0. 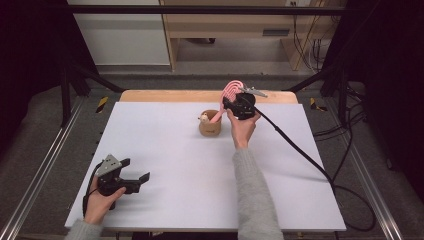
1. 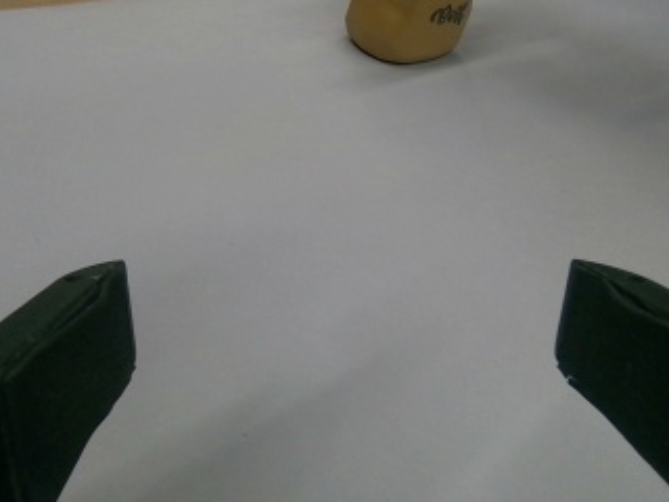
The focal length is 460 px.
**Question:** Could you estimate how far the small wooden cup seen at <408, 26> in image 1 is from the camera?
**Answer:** 0.293 metres

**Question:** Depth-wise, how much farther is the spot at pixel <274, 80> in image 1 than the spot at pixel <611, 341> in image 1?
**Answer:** 0.194 metres

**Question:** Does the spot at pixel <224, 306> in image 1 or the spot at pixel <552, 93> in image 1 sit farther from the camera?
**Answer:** the spot at pixel <552, 93> in image 1

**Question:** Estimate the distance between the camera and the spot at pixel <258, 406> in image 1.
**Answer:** 0.133 metres

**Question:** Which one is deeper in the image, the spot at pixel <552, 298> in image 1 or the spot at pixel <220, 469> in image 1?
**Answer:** the spot at pixel <552, 298> in image 1

